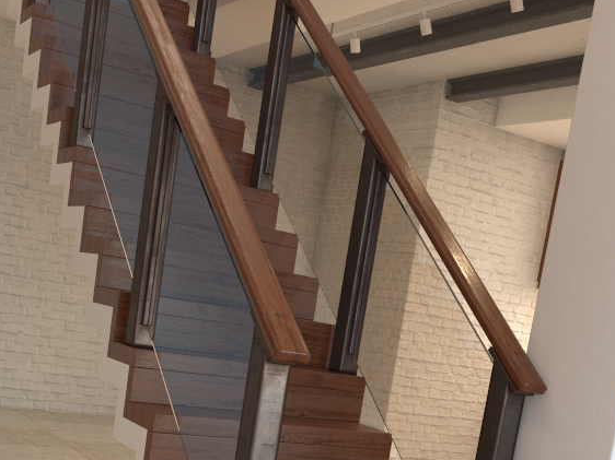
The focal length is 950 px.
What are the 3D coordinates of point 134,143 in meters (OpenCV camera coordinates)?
(-0.66, -0.31, 3.88)

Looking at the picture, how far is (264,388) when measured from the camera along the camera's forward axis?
103 inches

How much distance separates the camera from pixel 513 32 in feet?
19.3

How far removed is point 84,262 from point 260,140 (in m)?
1.23

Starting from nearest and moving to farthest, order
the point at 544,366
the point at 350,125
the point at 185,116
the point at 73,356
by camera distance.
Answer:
1. the point at 544,366
2. the point at 185,116
3. the point at 350,125
4. the point at 73,356

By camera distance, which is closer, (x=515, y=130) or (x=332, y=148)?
(x=332, y=148)

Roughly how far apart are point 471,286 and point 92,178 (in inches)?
73.8

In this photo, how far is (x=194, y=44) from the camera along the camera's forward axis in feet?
19.1

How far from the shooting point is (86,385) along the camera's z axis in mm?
7920

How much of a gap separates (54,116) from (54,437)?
2704 millimetres

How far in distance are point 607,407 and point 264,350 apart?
1052mm

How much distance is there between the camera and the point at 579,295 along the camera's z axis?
2999 mm

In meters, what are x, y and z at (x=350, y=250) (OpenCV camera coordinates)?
(0.18, 0.09, 4.02)

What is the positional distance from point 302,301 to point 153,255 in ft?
3.28

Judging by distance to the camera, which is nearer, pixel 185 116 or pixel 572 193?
pixel 572 193

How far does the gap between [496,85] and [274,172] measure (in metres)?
3.03

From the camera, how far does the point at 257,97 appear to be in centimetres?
510

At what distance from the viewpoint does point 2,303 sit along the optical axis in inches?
299

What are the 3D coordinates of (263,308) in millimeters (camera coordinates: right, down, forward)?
(-123, 214, 2663)

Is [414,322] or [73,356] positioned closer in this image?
[414,322]

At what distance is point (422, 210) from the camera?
364cm

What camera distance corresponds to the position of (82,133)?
444 centimetres

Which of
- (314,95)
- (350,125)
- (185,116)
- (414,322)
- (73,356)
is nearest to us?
(185,116)
